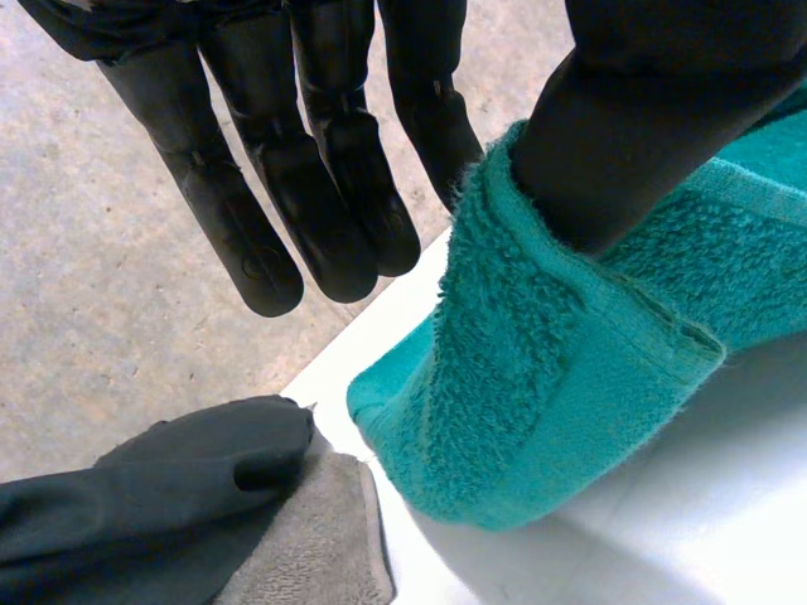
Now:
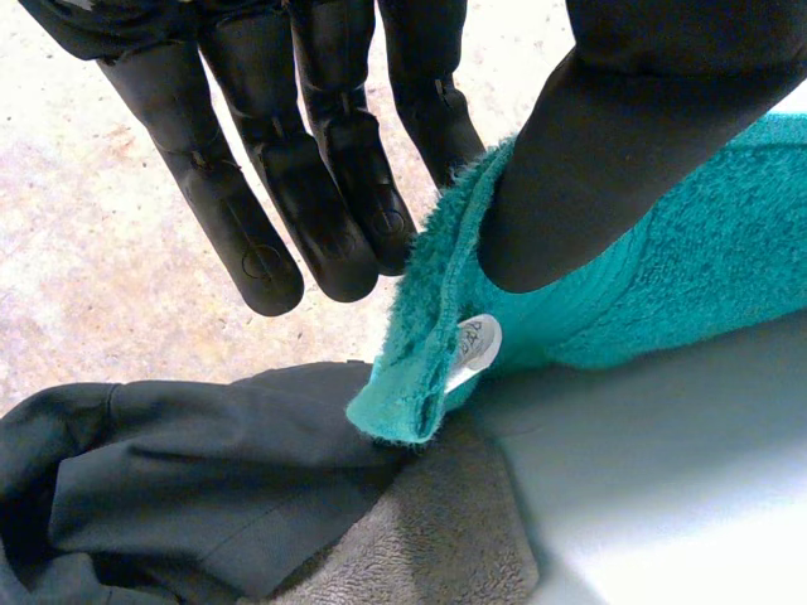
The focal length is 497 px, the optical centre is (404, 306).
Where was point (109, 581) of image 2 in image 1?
out of view
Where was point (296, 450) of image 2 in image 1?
[166, 518]
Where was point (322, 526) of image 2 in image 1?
[203, 582]
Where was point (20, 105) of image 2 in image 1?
out of view
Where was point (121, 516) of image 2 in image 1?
out of view
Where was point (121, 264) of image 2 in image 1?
out of view
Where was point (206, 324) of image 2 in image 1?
[88, 383]
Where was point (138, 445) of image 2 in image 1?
out of view
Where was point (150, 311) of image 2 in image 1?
[21, 381]
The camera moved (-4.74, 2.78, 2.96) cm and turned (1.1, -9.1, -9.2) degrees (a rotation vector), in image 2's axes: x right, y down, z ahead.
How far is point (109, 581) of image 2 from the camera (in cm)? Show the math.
In image 1: out of view, so can't triangulate
Depth by eye ≈ 21.2 cm
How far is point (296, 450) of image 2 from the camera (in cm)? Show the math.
In image 1: (166, 518)
Lens distortion: small
With the camera's turn undone = (166, 518) rotated by (-1.1, 9.1, 9.2) degrees = (226, 483)
Parallax in x = 226 − 296 = -70 px
Pixels from centre = 226 − 404 = -178 px
Depth = (focal length × move right − pixels from centre × move ahead) ÷ parallax = (497 × (-4.74) − (-178) × 2.96) ÷ (-70) = (-2355.78 − (-526.88)) ÷ (-70) = -1828.9 ÷ (-70) = 26.1 cm
